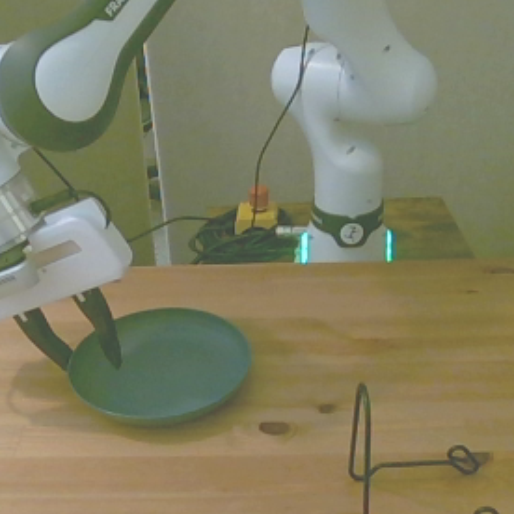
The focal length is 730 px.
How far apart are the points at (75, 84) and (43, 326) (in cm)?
27.8
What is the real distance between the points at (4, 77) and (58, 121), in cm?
5.3
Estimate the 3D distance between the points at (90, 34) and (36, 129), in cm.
9.0
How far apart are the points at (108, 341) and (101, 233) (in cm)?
12.6
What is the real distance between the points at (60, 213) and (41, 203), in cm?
1.9
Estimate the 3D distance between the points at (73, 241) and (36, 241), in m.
0.036
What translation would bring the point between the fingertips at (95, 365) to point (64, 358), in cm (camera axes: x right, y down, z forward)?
-3.3, -0.8, -0.3
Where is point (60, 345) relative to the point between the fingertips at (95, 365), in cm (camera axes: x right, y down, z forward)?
-3.7, -2.2, -0.3
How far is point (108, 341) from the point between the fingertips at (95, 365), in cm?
5.0
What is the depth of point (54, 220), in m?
0.676
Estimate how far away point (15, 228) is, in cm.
67.2
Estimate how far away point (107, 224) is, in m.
0.694
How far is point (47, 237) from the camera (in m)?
0.685
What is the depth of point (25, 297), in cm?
72.9
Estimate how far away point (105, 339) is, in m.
0.753
